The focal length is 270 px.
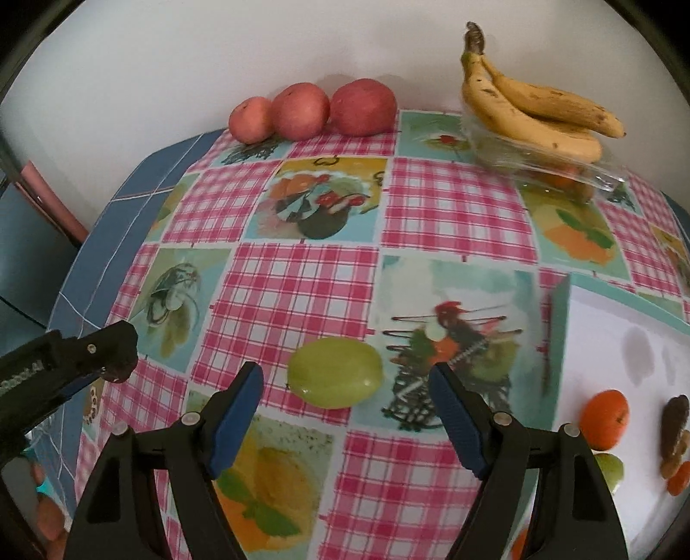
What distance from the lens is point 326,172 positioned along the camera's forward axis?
0.24m

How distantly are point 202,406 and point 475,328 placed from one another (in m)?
0.20

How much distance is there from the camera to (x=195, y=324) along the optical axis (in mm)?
193

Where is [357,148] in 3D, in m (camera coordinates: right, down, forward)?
(0.015, -0.164, 0.260)

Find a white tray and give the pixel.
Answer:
[604,310]

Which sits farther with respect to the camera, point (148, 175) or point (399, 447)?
point (148, 175)

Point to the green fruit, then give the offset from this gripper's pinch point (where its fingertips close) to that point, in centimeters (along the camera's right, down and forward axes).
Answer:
(335, 371), offset (-0.5, 0.1, -0.2)

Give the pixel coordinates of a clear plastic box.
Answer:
[556,172]

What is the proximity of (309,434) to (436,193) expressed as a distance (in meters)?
0.21

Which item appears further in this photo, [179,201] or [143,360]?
[179,201]

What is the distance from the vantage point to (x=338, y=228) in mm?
204

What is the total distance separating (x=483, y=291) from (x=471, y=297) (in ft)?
0.04

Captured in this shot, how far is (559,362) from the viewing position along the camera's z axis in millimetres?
108

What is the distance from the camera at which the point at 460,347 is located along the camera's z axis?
15.2 centimetres

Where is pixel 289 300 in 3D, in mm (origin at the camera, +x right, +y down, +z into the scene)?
(-39, 4, 187)

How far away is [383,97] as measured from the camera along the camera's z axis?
228 mm

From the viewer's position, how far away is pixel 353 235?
0.20 meters

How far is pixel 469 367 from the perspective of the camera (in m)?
0.14

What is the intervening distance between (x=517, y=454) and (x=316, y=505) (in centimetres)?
12.6
